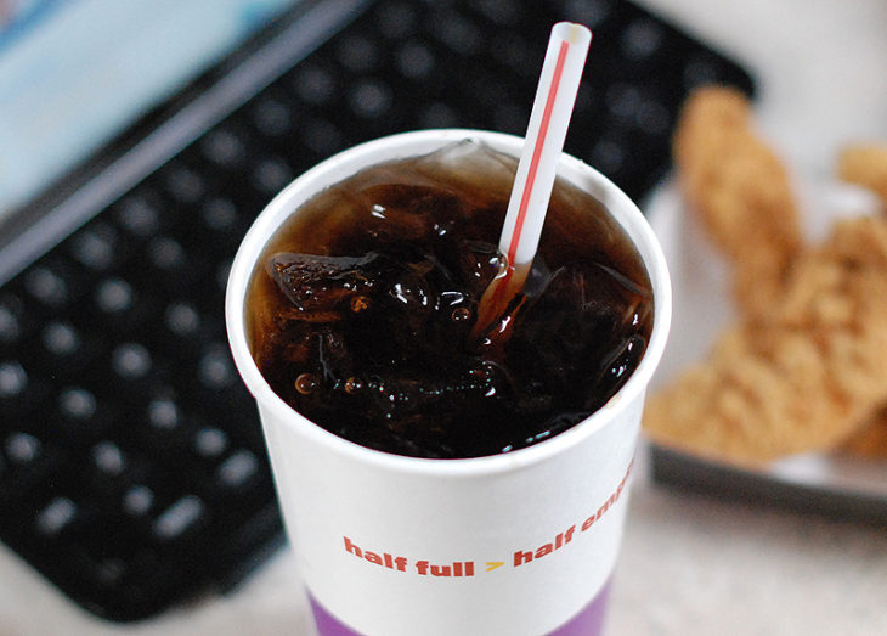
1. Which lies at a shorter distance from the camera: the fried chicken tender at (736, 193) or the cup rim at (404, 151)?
The cup rim
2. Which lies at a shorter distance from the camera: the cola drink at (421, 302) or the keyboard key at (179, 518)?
The cola drink
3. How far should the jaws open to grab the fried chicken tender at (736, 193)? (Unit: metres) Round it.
0.03 metres
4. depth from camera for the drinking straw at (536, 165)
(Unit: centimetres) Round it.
29 centimetres
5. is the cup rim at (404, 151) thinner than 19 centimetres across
Yep
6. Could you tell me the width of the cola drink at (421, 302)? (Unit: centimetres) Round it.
8 centimetres
